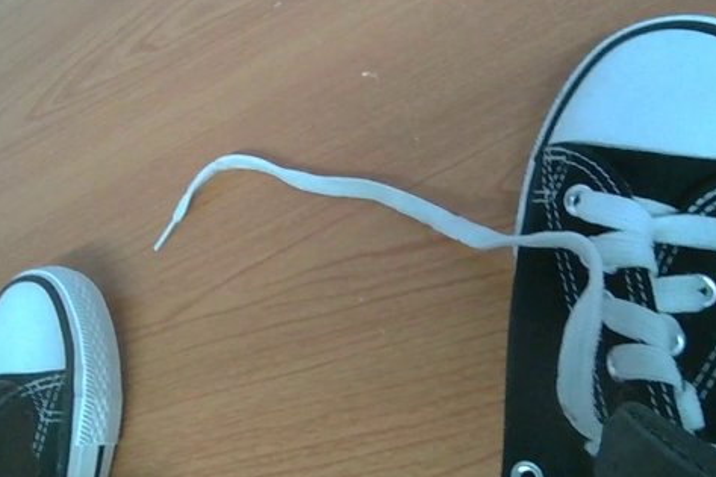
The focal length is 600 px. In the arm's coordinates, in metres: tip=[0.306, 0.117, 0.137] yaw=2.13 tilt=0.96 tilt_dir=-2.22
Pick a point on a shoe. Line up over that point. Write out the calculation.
Shoe: pixel (47, 342)
Going straight down, the gripper lands at: (494, 464)
Error right in the picture ≈ -0.182 m
Error up in the picture ≈ 0.050 m
Picture right, in the arm's axes = (cos(yaw), sin(yaw)) = (cos(2.13), sin(2.13)) = (-0.531, 0.848)
Picture up, in the arm's axes = (-sin(yaw), cos(yaw)) = (-0.848, -0.531)
Move = error right × picture right + error up × picture up = -0.182 × (-0.531, 0.848) + 0.050 × (-0.848, -0.531) = (0.054, -0.181) m
Target = tip + move = (0.306, 0.117) + (0.054, -0.181) = (0.360, -0.064) m
Distance to move = √(0.054² + (-0.181)²) = 0.189 m
Lined up before moving (within 0.02 m)? 0.189 ≥ 0.02, so no
